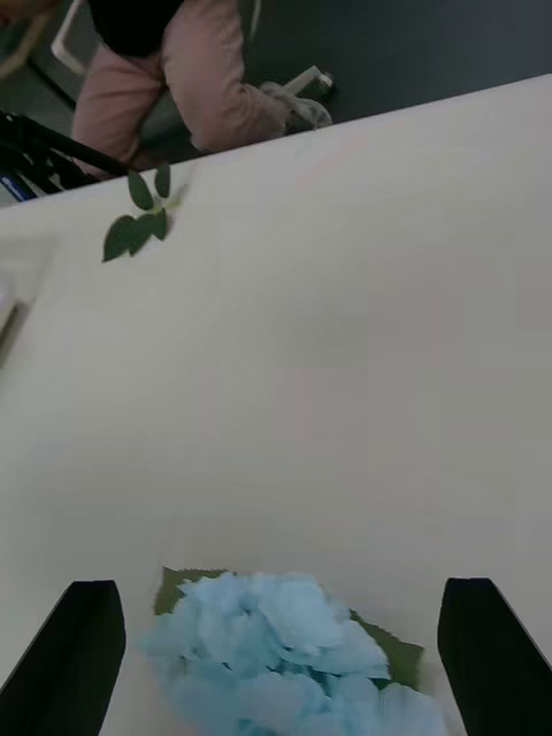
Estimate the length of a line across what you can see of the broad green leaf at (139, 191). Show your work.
Real span: about 5.6 cm
Opposite edges: (130, 171), (147, 209)
Span in the image = sqrt((147 - 130)^2 + (209 - 171)^2) = 42 px
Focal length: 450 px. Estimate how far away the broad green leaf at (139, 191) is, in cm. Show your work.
Depth = focal length * real span / span in the image = 450 * 5.6 / 42 = 60.0 cm
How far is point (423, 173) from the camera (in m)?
0.367
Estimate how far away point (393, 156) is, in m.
0.390
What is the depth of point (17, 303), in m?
0.697
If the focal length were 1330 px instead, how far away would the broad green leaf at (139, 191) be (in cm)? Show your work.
Depth = focal length * real span / span in the image = 1330 * 5.6 / 42 = 177.3 cm
